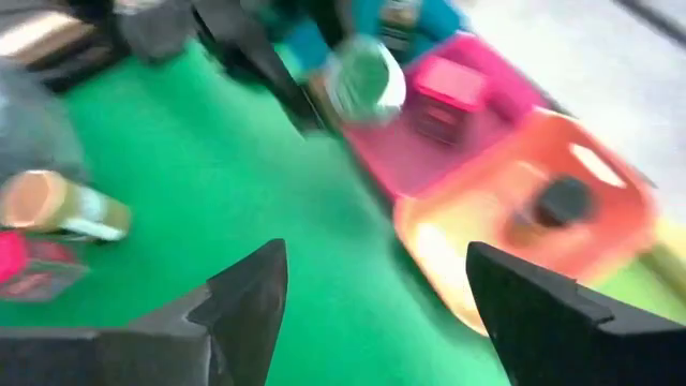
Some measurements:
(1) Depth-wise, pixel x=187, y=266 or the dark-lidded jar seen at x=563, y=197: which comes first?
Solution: the dark-lidded jar seen at x=563, y=197
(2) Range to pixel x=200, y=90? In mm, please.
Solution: 488 millimeters
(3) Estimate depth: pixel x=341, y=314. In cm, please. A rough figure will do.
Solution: 37 centimeters
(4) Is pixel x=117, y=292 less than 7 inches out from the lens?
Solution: no
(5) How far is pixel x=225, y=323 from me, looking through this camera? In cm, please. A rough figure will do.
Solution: 6 centimeters
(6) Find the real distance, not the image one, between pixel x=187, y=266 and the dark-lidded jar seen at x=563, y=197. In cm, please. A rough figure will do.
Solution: 39 centimeters
